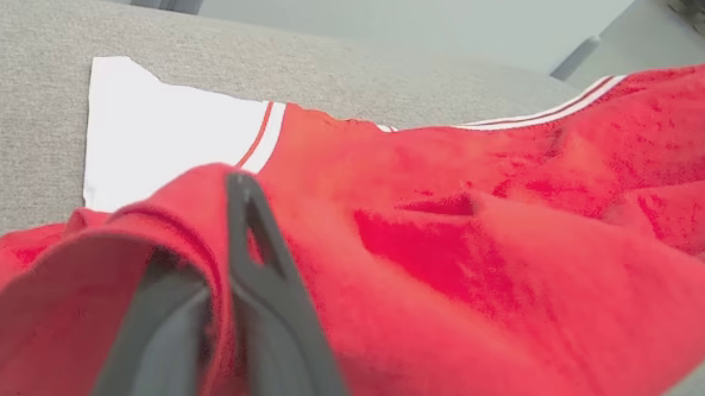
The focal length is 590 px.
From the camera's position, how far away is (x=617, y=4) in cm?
109.6

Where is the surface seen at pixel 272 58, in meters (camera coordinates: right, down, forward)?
(-0.054, -0.097, 0.405)

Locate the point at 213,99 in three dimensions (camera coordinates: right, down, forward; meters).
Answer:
(-0.081, -0.058, 0.340)

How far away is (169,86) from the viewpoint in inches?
12.95

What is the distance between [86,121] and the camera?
283 millimetres

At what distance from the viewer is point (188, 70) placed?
347 millimetres

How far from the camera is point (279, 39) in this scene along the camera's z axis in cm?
42.8

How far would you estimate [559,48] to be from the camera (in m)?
1.139

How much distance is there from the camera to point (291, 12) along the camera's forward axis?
31.65 inches

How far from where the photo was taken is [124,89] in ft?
1.014

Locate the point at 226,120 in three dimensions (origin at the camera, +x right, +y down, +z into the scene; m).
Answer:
(-0.071, -0.044, 0.331)

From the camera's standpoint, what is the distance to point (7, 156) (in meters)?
0.245
